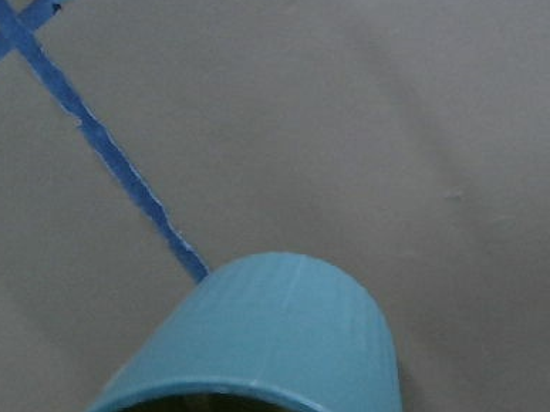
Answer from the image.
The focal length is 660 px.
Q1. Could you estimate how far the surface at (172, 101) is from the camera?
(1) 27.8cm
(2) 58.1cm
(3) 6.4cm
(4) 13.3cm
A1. 1

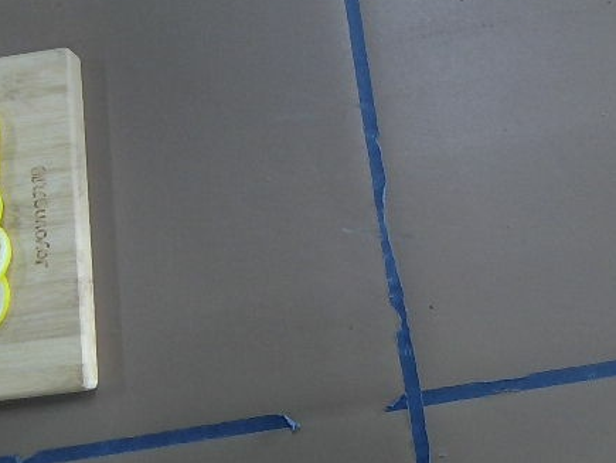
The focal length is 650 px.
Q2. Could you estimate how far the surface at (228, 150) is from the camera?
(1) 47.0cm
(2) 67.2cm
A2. 1

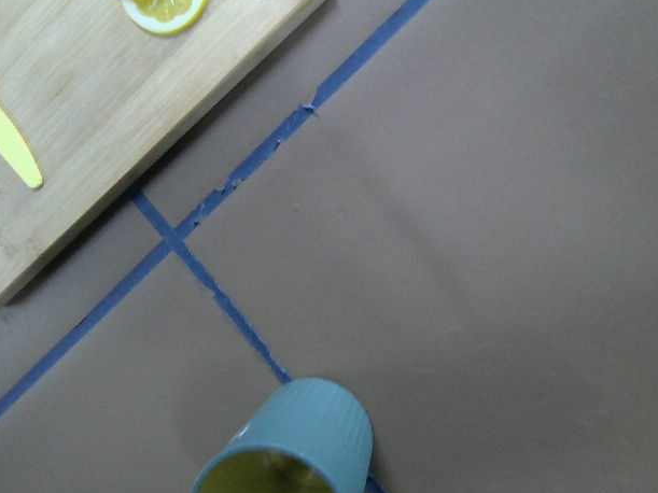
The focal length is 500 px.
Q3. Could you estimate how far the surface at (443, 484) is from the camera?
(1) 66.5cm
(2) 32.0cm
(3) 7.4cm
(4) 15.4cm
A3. 2

